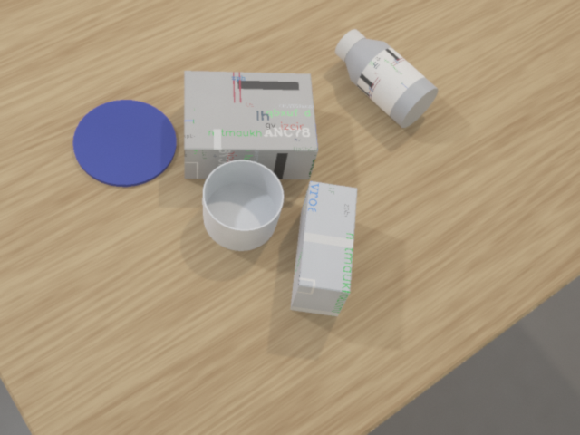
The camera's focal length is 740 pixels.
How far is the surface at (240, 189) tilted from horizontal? about 0 deg
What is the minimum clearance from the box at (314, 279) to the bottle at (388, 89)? about 10.4 centimetres
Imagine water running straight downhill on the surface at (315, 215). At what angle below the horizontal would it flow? about 0 deg
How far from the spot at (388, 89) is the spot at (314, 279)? about 20.9 centimetres
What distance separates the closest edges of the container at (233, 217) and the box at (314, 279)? about 1.9 centimetres
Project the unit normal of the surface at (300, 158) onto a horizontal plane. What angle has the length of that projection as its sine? about 90 deg
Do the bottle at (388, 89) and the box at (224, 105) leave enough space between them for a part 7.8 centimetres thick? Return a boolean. false
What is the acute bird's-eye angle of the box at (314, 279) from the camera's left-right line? about 84 deg
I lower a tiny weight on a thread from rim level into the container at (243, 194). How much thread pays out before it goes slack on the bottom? about 3.4 centimetres
